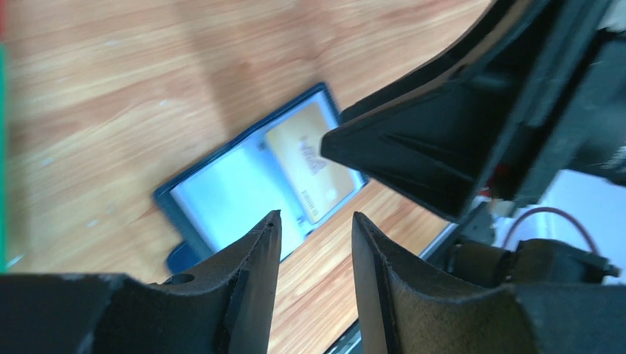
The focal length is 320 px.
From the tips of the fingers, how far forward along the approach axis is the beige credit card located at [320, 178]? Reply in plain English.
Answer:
In the gripper's forward direction, the gap from the tips to the beige credit card located at [320, 178] measures 0.088 m.
